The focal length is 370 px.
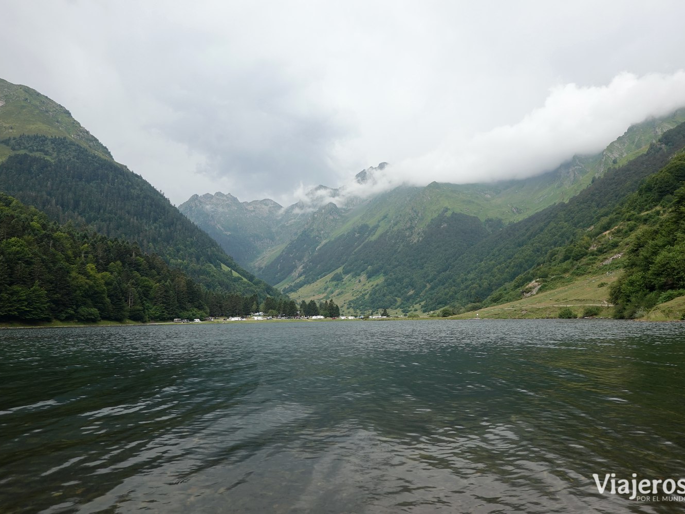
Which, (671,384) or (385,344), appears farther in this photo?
(385,344)

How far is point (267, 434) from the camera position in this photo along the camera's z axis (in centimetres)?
2074

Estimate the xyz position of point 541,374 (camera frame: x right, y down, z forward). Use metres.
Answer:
(19.18, 11.43, 35.10)

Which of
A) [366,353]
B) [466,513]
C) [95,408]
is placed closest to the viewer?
[466,513]

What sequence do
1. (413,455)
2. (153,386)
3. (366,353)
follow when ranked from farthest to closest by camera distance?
(366,353)
(153,386)
(413,455)

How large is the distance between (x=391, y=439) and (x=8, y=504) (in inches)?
599

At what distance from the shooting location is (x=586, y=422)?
19.9 metres

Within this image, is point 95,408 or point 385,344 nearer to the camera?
point 95,408

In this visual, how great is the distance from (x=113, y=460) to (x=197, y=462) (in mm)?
3885

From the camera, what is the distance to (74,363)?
5031 cm

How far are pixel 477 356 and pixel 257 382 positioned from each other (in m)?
30.4

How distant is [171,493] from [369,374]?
2814 cm

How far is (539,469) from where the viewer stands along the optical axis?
47.3 feet

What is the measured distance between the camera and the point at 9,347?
70033 mm

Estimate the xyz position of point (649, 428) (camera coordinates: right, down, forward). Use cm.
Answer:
(1555, 875, 1825)

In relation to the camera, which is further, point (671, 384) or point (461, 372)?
point (461, 372)

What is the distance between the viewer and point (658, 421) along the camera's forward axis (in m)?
19.4

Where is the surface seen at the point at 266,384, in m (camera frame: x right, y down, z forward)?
(-7.22, 12.36, 35.84)

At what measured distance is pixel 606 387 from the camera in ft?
91.4

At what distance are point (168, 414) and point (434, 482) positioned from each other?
19.0m

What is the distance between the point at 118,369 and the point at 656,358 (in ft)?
202

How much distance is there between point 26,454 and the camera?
17.7 metres

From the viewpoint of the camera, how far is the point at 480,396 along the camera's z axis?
2774 cm
